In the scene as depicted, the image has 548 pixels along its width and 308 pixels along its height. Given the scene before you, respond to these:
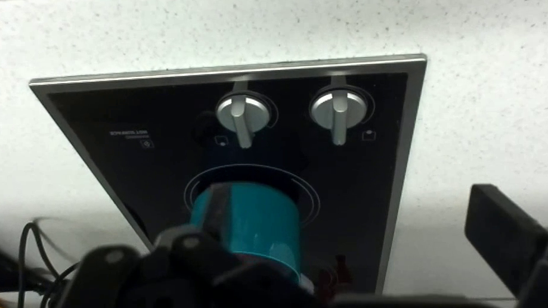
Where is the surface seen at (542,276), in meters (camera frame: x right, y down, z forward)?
(0.057, 0.026, 0.096)

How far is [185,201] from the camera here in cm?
46.2

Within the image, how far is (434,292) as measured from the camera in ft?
2.072

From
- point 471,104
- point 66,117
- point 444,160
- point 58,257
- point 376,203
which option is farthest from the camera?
point 58,257

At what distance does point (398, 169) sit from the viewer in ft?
1.300

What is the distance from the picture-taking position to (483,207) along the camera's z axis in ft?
0.490

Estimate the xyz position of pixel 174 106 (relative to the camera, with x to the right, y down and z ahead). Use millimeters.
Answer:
(-80, -38, 346)

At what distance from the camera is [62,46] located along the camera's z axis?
1.004 ft

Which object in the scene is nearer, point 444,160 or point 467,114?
point 467,114

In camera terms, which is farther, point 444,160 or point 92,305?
point 444,160

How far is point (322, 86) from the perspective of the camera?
320 mm

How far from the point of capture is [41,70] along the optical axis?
0.326 meters

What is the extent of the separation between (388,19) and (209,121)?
6.32 inches

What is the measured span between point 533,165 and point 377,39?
0.207 metres

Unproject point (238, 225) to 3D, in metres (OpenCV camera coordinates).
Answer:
(-0.031, 0.062, 0.382)

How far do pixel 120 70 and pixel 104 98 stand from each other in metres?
0.034

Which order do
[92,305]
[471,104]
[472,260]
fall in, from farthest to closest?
[472,260], [471,104], [92,305]

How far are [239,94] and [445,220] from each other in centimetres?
27.8

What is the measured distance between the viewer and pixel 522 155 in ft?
1.250

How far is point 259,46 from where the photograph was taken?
0.297 m

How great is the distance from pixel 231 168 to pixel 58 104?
156mm

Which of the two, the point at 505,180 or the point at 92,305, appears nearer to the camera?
the point at 92,305

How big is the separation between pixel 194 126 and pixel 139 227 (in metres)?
0.205
